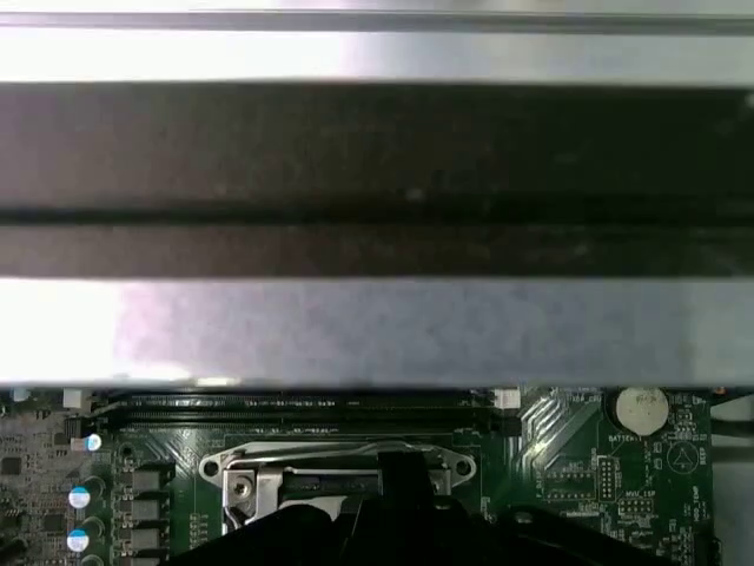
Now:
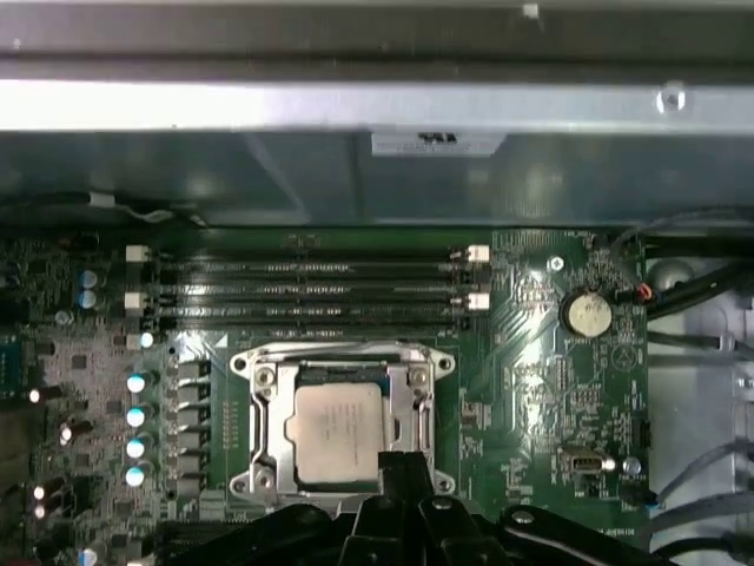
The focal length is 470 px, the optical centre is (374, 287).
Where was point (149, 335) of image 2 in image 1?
[96, 437]
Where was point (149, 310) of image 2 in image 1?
[95, 406]
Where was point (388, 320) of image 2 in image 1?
[393, 414]
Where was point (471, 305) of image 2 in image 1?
[498, 404]
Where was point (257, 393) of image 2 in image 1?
[231, 507]
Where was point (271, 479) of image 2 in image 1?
out of view
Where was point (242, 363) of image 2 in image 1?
[213, 467]
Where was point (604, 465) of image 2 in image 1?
out of view
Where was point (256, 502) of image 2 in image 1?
out of view
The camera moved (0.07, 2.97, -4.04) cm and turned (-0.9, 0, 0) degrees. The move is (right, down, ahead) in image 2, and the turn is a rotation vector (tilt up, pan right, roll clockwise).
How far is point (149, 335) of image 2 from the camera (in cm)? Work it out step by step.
Match in image 1: (96, 437)
Lens distortion: small
Corrected for the turn = (96, 437) rotated by (0.9, 0, 0) degrees = (97, 429)
Shift in y = 429 - 335 = 94 px
Pixels from centre = 429 - 287 = 142 px
Depth = (focal length * move down - pixels from centre * move ahead) / shift = (470 * 2.97 - 142 * (-4.04)) / 94 = (1395.9 - (-573.68)) / 94 = 1969.58 / 94 = 21.0 cm
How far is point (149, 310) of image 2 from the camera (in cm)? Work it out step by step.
Match in image 1: (95, 406)
Lens distortion: small
Corrected for the turn = (95, 406) rotated by (0.9, 0, 0) degrees = (96, 398)
Shift in y = 398 - 310 = 88 px
Pixels from centre = 398 - 287 = 111 px
Depth = (focal length * move down - pixels from centre * move ahead) / shift = (470 * 2.97 - 111 * (-4.04)) / 88 = (1395.9 - (-448.44)) / 88 = 1844.34 / 88 = 21.0 cm
